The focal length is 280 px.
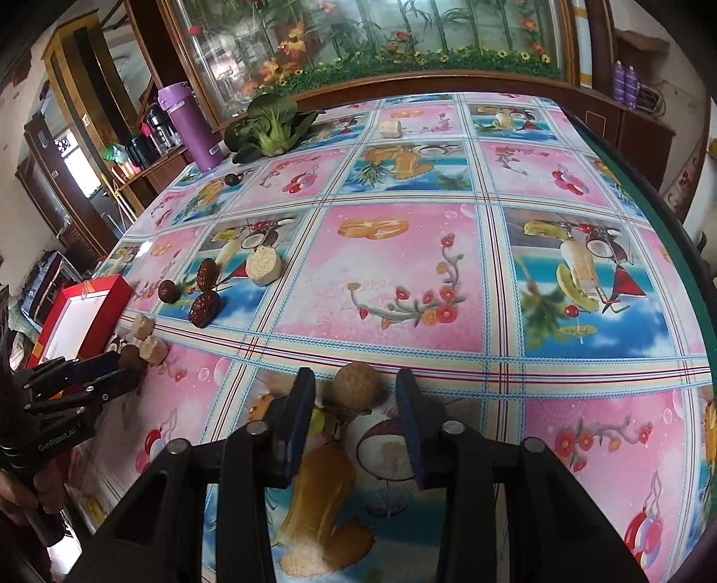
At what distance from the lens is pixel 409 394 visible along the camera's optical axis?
0.096m

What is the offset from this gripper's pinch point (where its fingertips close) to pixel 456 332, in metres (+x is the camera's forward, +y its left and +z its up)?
(0.009, -0.052, 0.021)

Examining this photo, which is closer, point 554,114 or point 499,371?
point 499,371

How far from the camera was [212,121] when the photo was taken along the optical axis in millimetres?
1123

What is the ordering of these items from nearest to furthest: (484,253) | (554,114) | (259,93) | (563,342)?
(563,342) < (484,253) < (554,114) < (259,93)

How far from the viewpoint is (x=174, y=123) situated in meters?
0.382

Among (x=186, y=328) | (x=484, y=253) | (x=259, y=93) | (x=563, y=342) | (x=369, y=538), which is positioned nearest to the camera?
(x=369, y=538)

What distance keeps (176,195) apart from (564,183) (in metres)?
0.623

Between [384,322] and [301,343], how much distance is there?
0.162ft

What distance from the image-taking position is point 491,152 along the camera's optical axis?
0.814 feet

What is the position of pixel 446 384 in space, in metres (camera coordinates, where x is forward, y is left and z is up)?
(0.124, -0.044, -0.039)

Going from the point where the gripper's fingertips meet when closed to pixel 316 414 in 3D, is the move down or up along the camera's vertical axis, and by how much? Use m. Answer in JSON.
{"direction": "down", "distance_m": 0.019}

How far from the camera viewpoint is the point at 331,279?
0.601ft

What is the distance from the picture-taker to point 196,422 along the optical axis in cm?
13.9

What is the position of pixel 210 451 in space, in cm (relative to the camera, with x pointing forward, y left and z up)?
(6.6, 4.4, -4.5)

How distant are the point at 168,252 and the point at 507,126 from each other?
48.7 centimetres

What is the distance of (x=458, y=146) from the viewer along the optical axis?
0.879 feet

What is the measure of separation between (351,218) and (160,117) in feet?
6.438

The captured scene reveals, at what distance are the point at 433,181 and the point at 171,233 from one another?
342 mm

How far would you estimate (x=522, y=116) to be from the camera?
0.293 metres

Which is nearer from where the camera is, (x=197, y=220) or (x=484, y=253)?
(x=484, y=253)

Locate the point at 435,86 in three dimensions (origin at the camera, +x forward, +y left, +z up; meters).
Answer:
(0.845, -0.332, 0.896)

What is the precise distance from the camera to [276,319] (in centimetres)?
17.4

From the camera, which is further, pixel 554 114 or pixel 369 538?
pixel 554 114

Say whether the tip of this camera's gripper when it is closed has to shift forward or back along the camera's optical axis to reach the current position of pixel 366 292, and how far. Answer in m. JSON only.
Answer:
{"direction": "forward", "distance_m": 0.040}

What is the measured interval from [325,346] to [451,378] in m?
0.071

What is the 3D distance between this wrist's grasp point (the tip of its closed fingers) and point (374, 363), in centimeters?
1.5
